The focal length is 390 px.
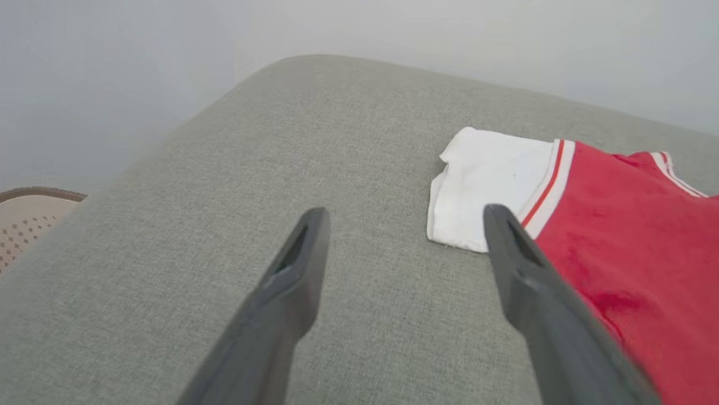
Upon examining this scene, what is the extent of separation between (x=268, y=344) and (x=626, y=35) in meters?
0.627

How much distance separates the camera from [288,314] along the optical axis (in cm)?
7.8

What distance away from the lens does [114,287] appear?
258 mm

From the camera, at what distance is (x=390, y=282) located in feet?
0.818

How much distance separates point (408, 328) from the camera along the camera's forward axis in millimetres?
231

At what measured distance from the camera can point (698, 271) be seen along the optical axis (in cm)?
23.2

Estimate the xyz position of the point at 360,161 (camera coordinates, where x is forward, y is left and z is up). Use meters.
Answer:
(0.330, -0.001, 0.035)

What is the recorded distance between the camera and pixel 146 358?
230 millimetres

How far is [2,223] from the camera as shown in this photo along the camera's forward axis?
617mm

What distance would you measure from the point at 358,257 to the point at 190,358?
0.107 metres

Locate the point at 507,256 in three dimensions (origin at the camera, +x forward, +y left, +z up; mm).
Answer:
(80, -31, -11)

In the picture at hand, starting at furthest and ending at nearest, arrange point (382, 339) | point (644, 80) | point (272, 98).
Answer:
point (644, 80)
point (272, 98)
point (382, 339)

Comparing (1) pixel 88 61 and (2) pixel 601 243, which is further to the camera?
(1) pixel 88 61

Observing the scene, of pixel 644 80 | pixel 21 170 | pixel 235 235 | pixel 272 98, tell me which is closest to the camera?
pixel 235 235

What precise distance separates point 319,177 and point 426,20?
0.380m

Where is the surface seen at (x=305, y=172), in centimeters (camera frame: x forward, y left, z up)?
(32.2, 4.3, 2.5)

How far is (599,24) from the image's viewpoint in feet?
1.596

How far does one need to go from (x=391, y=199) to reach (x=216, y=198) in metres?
0.129

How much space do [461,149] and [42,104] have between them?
65.3 cm

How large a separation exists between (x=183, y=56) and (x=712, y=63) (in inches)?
34.77

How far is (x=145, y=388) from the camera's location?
22.1 cm

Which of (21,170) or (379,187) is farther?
(21,170)

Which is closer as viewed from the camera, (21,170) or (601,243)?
(601,243)
